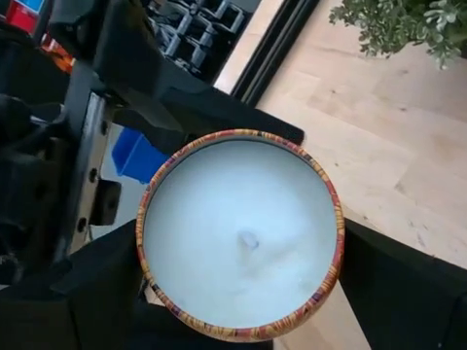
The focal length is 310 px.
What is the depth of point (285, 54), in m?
0.585
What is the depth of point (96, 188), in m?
0.133
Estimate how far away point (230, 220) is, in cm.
9.0
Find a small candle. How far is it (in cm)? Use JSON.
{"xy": [239, 222], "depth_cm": 8.9}
